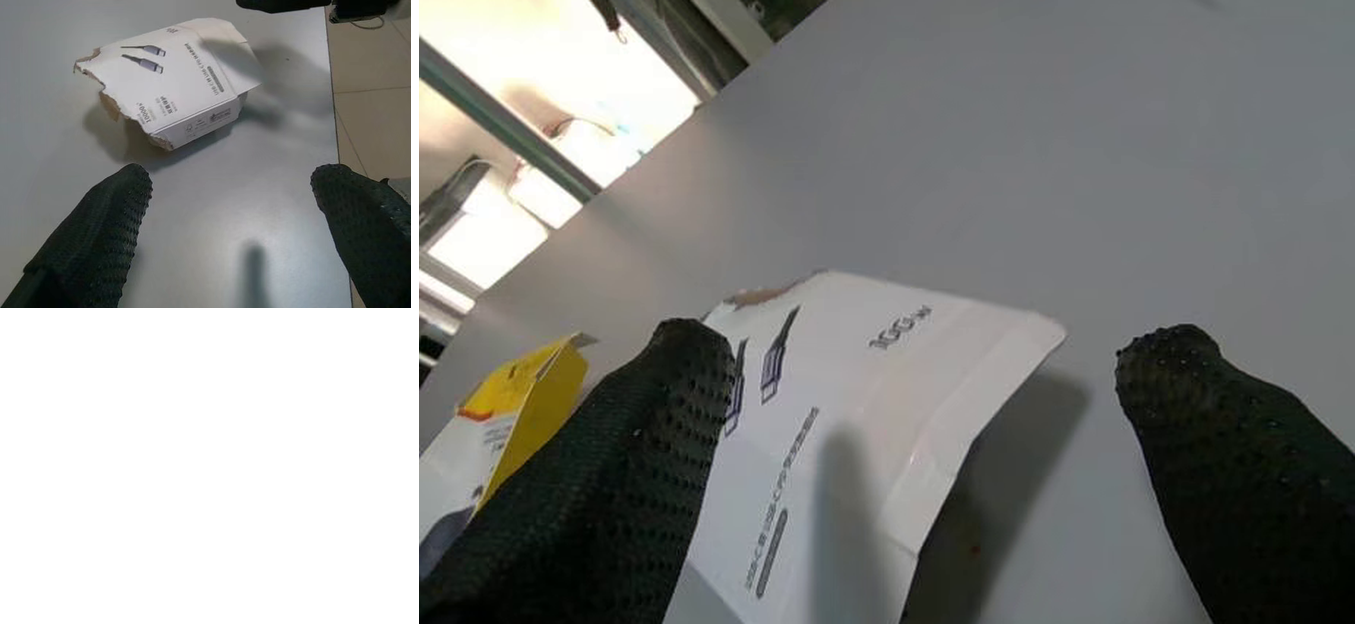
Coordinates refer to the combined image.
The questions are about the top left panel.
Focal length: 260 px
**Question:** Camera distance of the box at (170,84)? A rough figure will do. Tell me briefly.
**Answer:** It's 17 centimeters away.

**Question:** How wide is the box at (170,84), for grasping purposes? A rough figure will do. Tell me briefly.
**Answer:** 11 centimeters

